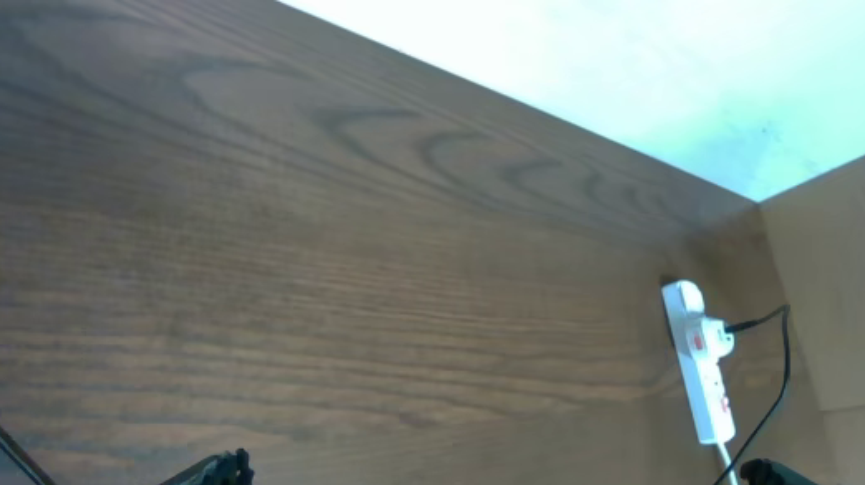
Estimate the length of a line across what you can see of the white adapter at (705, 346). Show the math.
Physical size ≈ 20.4 cm
Edge pixels: (689, 281), (728, 439)
Size in pixels = √((728 − 689)² + (439 − 281)²) = 163 px
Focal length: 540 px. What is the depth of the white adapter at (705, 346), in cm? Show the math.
Distance = focal length × physical size ÷ size in pixels = 540 × 20.4 ÷ 163 = 67.6 cm
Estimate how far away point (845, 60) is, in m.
0.663
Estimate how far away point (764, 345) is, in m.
0.892
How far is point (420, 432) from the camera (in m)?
0.408
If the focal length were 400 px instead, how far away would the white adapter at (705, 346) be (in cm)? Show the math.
Distance = focal length × physical size ÷ size in pixels = 400 × 20.4 ÷ 163 = 50.1 cm
